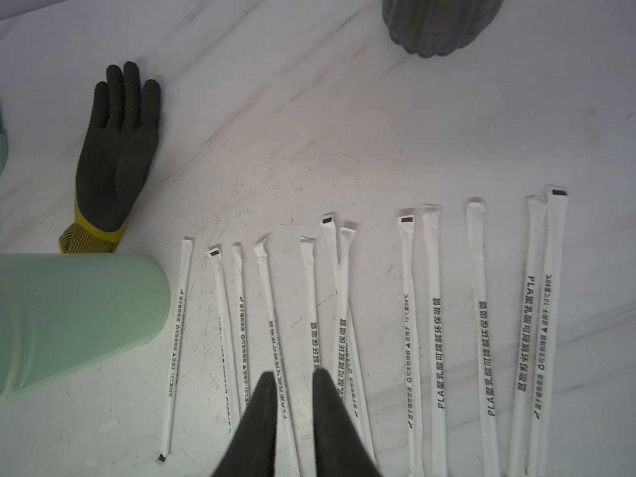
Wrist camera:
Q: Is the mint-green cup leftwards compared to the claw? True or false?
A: True
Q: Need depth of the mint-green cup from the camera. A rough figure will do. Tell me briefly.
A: That's 209 mm.
